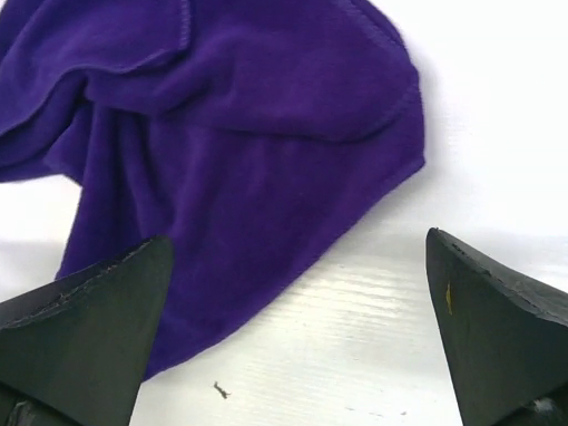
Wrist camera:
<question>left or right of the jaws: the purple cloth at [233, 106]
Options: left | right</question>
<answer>left</answer>
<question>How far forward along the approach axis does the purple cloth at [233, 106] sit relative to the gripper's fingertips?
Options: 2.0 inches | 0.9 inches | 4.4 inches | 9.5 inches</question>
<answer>4.4 inches</answer>
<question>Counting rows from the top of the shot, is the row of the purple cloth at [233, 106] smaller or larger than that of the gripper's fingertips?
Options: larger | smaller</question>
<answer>smaller</answer>
